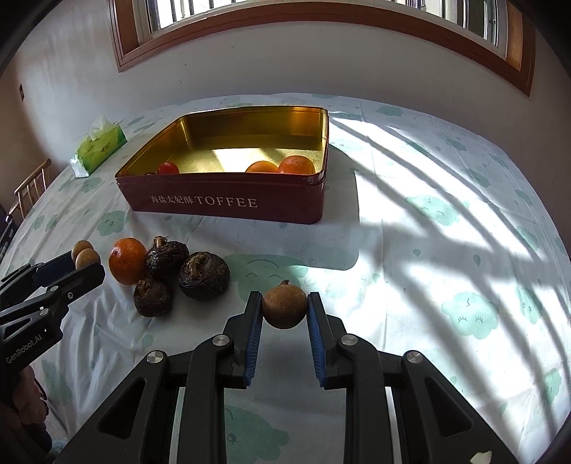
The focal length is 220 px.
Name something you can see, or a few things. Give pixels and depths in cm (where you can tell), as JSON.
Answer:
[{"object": "open red toffee tin", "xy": [228, 203], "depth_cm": 19.0}, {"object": "single brown longan", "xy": [284, 309], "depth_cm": 10.5}, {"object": "wooden chair", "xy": [30, 188]}, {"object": "chestnuts", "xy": [203, 275], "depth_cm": 14.2}, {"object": "small red fruit", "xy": [167, 167], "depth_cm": 22.7}]

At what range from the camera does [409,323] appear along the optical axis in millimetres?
131

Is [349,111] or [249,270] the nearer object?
[249,270]

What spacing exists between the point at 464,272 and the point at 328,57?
61.8cm

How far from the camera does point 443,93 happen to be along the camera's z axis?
0.402m

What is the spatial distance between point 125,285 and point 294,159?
0.623 feet

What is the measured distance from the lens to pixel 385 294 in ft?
0.483

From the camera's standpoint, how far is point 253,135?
0.309 m

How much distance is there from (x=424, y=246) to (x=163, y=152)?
35.4cm

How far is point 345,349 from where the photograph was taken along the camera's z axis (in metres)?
0.072

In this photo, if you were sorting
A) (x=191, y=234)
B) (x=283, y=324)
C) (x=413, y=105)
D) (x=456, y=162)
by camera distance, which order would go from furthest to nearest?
(x=413, y=105) → (x=456, y=162) → (x=191, y=234) → (x=283, y=324)

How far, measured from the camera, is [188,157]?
0.287 m

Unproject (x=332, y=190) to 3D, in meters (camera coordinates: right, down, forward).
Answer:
(0.050, -0.054, 0.221)

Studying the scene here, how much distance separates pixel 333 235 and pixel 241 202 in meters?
0.085

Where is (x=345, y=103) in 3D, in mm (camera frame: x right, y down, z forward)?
(137, -312, 408)

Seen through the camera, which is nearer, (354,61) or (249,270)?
(249,270)

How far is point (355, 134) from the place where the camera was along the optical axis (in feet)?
1.001

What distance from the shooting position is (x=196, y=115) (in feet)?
0.946
